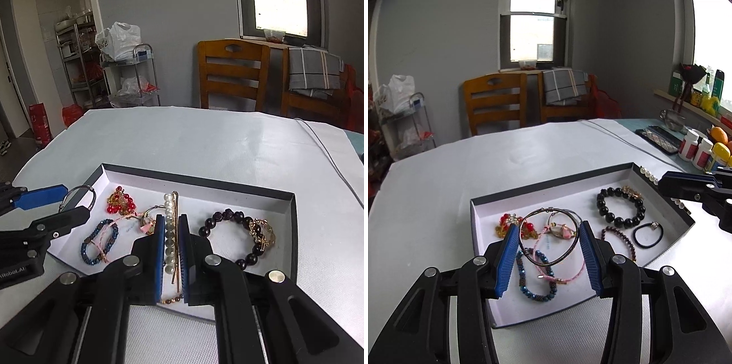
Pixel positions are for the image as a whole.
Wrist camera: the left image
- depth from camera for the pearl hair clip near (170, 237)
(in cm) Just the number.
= 12.4
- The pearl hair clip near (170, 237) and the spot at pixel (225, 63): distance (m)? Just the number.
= 1.174
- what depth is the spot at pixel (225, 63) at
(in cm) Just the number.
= 101.5
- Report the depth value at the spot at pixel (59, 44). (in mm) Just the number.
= 1671
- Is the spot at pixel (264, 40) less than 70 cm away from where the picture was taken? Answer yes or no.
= No
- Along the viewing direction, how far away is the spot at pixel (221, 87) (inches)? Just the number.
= 42.0
